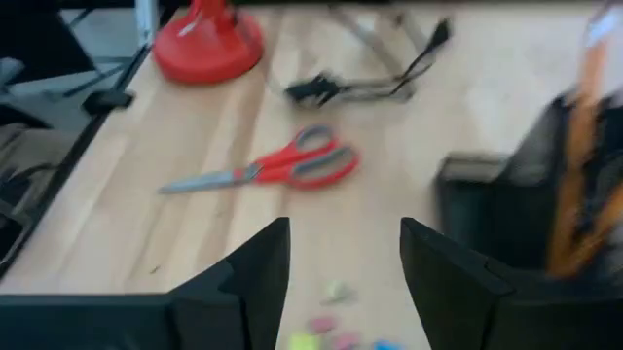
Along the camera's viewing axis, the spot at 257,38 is 41.0 centimetres out.
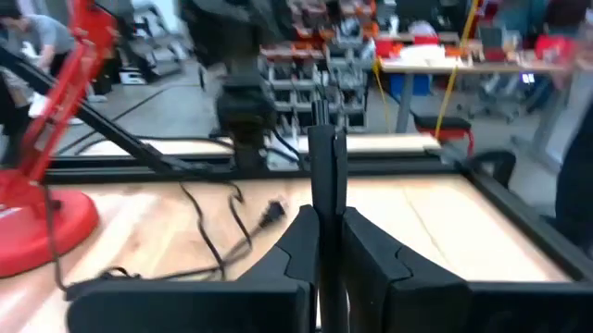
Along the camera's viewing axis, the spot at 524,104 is 297.1 centimetres out.
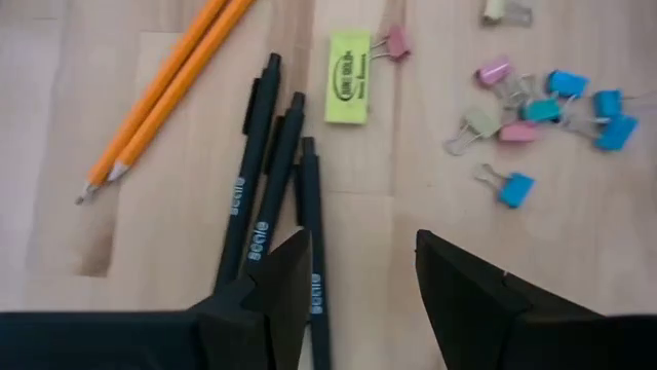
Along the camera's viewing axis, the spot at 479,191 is 16.0 centimetres out.
